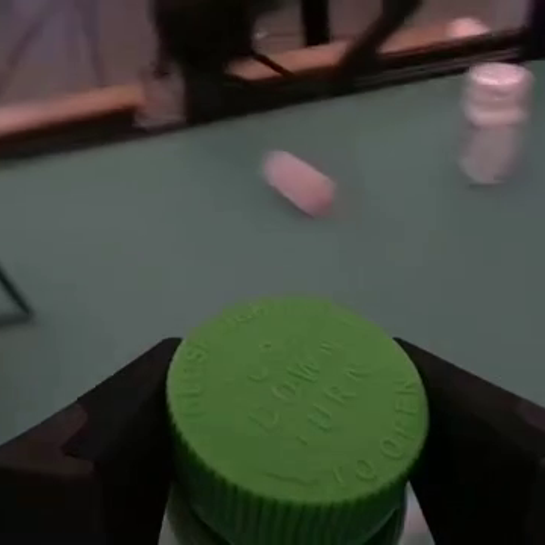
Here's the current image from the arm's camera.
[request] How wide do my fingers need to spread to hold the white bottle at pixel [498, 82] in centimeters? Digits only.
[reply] 4.1
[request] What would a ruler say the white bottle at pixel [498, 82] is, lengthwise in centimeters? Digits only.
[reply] 9.0
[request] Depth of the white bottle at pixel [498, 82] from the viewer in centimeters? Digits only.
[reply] 35.1
